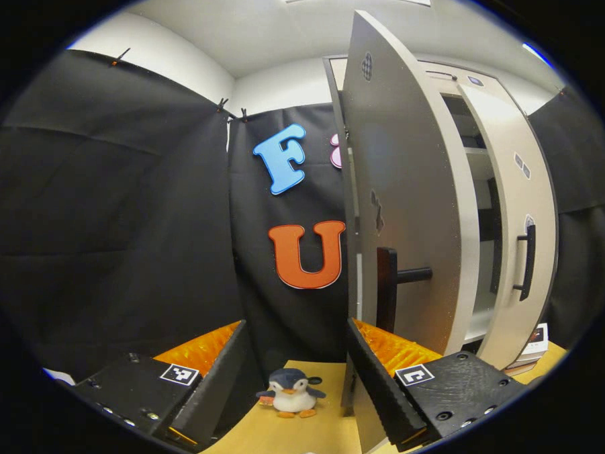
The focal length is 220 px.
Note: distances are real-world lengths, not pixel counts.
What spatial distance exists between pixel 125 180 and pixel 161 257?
0.310 meters

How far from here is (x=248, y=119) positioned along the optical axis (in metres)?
0.986

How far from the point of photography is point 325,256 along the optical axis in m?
0.874

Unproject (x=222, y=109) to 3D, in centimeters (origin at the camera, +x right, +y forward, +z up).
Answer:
(-39.9, 87.4, 66.8)

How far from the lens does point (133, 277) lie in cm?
48.9

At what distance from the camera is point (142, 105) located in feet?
1.557

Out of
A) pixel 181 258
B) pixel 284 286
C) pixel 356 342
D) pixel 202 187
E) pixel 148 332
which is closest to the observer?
pixel 356 342

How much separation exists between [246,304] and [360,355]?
0.924 metres

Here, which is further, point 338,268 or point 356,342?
point 338,268

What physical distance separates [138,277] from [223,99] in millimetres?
990

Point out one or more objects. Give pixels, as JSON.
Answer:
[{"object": "handle", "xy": [388, 289]}, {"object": "plush penguin", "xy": [291, 393]}]

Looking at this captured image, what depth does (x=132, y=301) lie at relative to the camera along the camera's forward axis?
0.466 metres

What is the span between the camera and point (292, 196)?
0.927 metres

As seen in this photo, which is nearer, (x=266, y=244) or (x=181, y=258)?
(x=181, y=258)

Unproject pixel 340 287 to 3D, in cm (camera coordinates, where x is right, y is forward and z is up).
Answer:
(16.0, 85.2, -28.4)

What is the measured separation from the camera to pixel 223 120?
89.1 cm

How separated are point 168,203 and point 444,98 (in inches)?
34.38

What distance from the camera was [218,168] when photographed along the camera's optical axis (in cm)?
86.6
